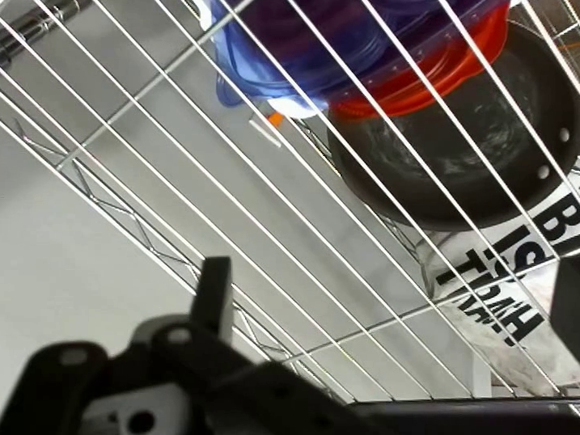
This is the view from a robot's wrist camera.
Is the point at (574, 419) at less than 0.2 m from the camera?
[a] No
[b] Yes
b

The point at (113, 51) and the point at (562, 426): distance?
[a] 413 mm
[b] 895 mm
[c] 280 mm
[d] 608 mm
b

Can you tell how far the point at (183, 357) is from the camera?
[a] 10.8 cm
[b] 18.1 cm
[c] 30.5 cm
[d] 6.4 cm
a

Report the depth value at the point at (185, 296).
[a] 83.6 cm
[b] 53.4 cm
a

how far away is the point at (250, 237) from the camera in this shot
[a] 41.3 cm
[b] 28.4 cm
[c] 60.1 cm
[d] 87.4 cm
d

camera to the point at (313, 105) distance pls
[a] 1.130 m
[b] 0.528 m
b

